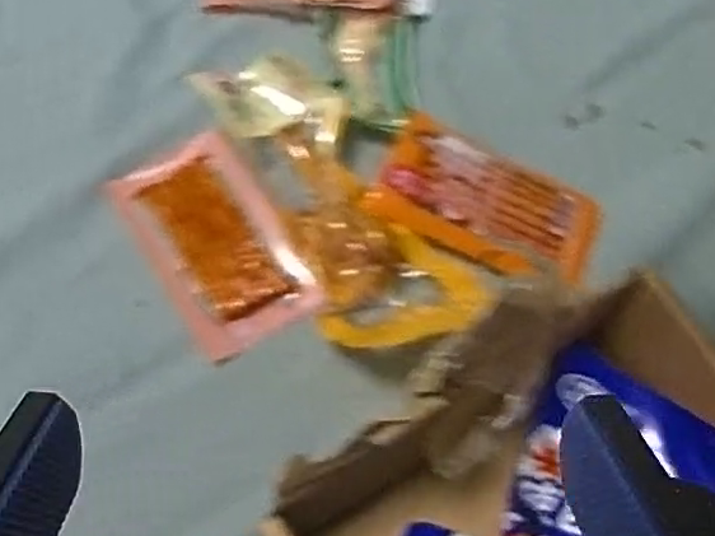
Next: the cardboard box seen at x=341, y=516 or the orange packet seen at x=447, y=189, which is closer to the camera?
cardboard box
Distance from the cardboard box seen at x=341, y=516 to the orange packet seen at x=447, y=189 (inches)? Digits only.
6.3
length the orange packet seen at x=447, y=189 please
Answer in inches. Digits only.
4.3
